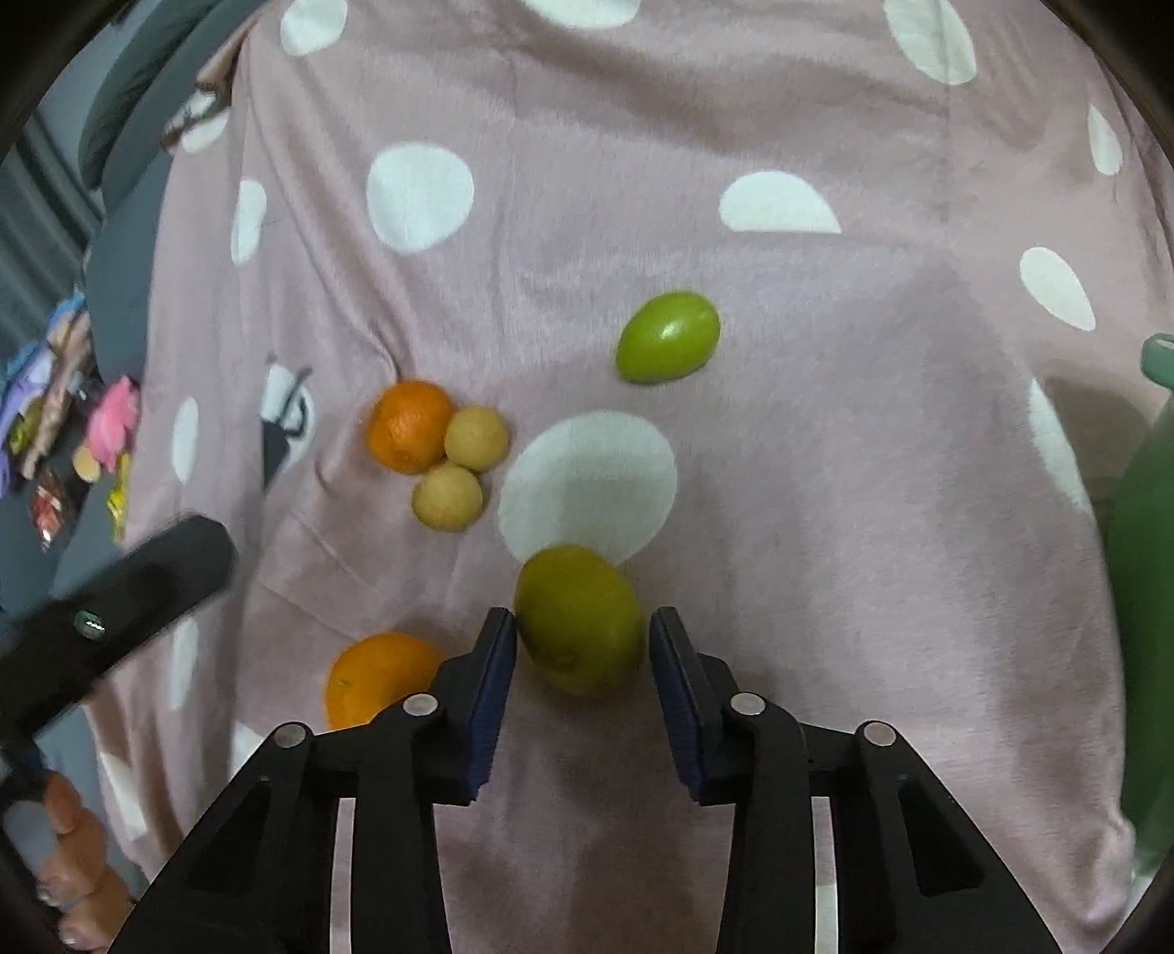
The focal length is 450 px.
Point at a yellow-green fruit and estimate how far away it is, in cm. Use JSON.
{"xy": [580, 621], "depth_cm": 10.1}
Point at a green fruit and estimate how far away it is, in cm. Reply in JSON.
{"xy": [668, 336], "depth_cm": 16.0}
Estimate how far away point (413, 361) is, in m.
0.209
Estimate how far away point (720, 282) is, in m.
0.173
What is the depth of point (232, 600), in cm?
19.6
